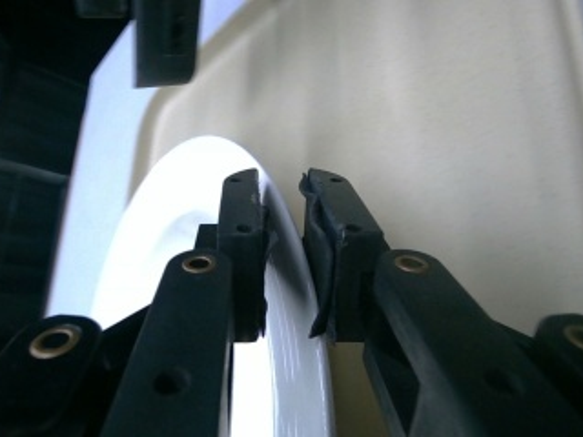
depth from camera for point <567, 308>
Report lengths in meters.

Somewhere near 0.096 metres.

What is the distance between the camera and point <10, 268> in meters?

Maybe 1.466 metres.

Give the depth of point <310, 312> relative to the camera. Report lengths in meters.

Roughly 0.096 metres from the viewpoint.

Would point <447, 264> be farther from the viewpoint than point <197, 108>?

no

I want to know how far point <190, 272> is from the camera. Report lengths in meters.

Close to 0.072 metres.

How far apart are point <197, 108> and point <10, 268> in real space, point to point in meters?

1.632 metres or so.

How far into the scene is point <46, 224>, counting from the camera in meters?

About 1.584 metres from the camera.

